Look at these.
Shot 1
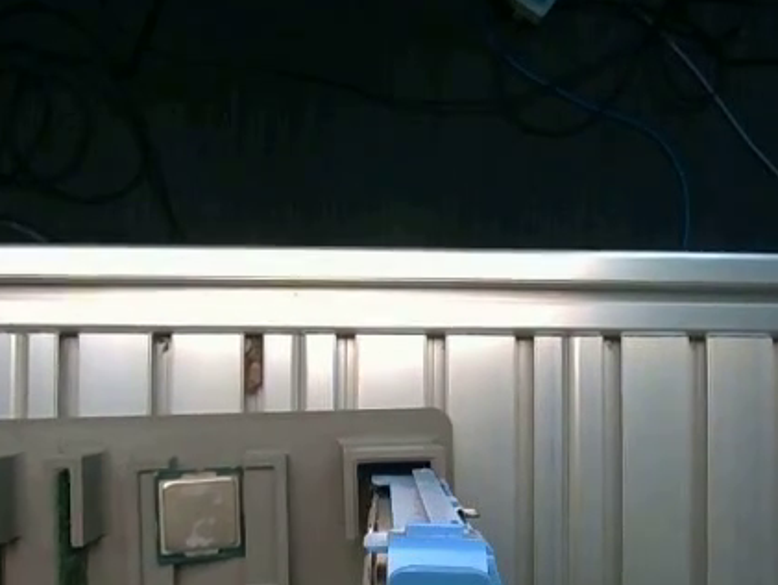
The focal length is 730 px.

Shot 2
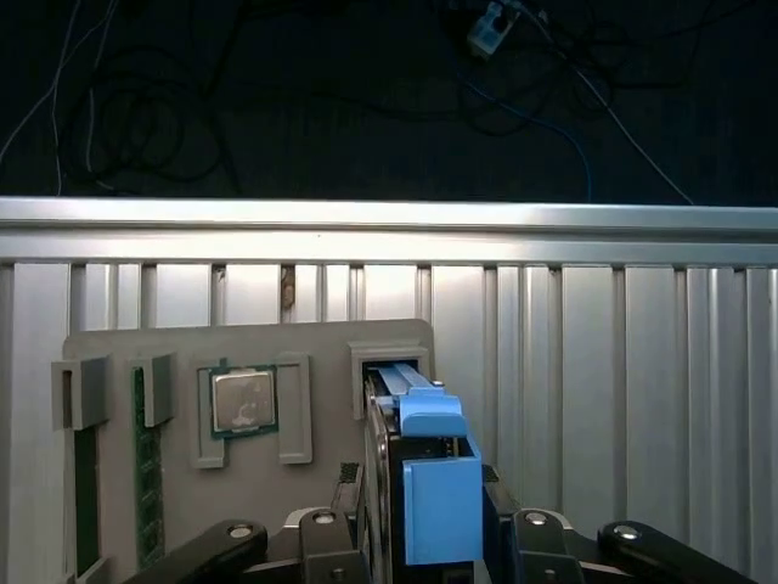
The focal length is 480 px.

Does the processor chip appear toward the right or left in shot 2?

left

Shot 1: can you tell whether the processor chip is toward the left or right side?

left

